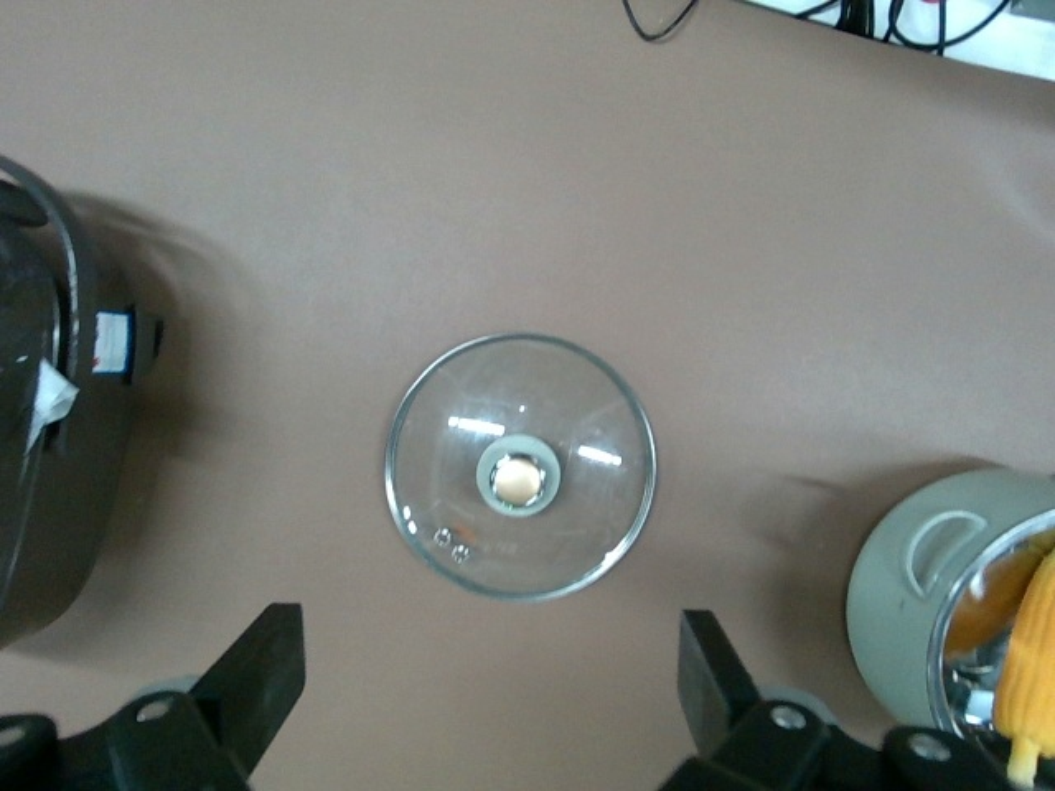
**Question:** If the picture stays fixed, which way must the frame move to put the pot located at (923, 577) in the centre, right or left?
(1) right
(2) left
**Answer:** 1

**Question:** Is the pixel column number of the pot located at (923, 577) lower than that of the image's centre column?
(1) yes
(2) no
**Answer:** 2

